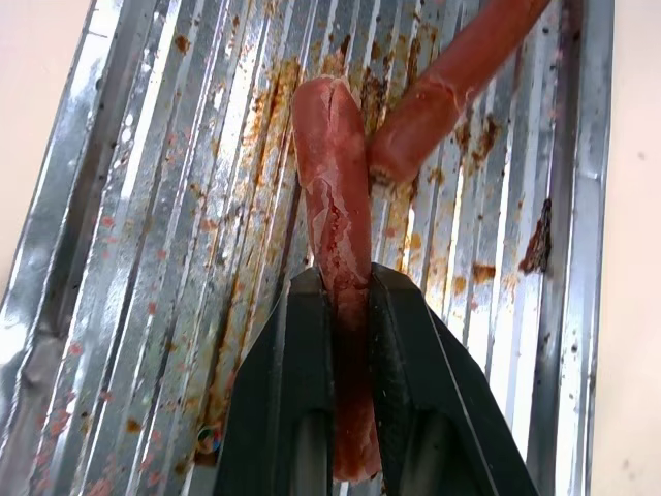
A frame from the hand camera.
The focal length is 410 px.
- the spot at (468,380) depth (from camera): 6.4 cm
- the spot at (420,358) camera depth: 6.3 cm
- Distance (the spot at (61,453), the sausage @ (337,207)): 8.6 cm
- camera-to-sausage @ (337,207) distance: 9.0 cm
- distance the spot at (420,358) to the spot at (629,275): 8.6 cm
